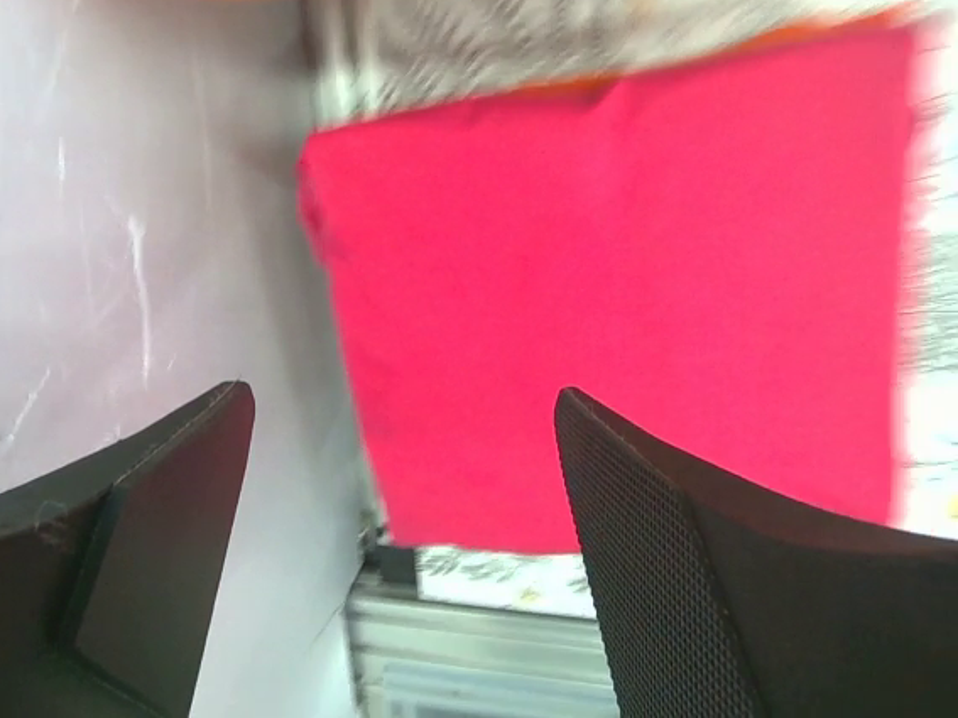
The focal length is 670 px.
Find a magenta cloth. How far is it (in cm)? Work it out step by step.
Pixel: (671, 245)
Endpoints: (339, 327), (899, 273)
Size in the image = sqrt((899 - 339)^2 + (327 - 273)^2) = 563 px
Real size: about 23.3 cm
Depth = focal length * real size / size in the image = 670 * 23.3 / 563 = 27.7 cm
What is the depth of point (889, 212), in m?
0.25
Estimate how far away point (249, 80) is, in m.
0.32
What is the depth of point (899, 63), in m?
0.23
